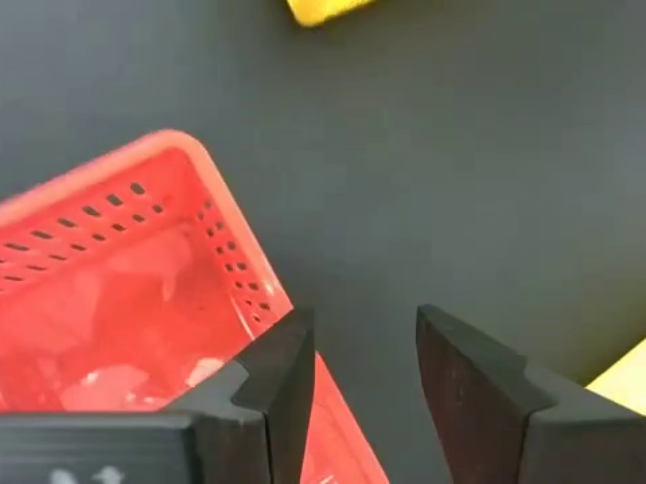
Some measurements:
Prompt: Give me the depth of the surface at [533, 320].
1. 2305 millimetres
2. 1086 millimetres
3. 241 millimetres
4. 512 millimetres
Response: 3

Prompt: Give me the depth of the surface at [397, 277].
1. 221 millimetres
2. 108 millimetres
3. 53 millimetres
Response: 1

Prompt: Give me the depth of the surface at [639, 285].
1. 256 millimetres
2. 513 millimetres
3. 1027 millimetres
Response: 1

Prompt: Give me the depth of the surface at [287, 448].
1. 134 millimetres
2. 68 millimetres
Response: 2

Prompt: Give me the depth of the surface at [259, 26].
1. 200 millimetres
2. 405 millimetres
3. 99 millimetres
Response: 1

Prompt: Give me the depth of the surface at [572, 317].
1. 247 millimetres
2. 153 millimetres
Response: 1

